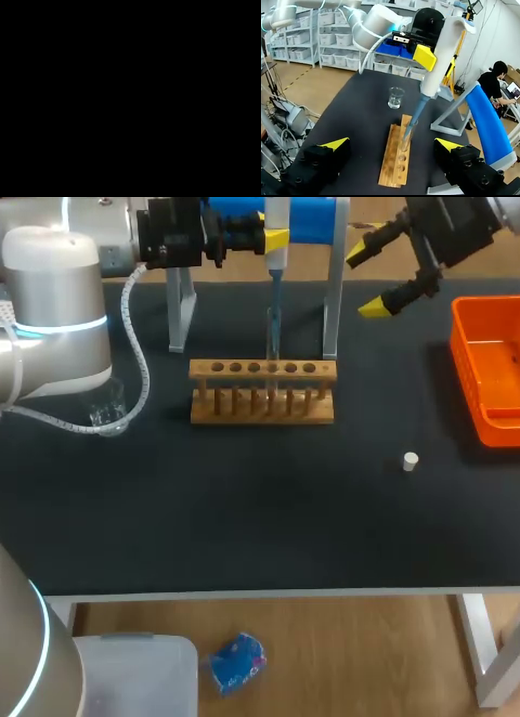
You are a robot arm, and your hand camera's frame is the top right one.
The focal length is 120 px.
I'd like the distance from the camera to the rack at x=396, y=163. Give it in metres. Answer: About 0.270 metres.
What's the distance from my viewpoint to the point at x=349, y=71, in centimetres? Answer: Estimated at 225.4 centimetres.
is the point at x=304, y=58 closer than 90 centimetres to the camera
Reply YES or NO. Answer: NO
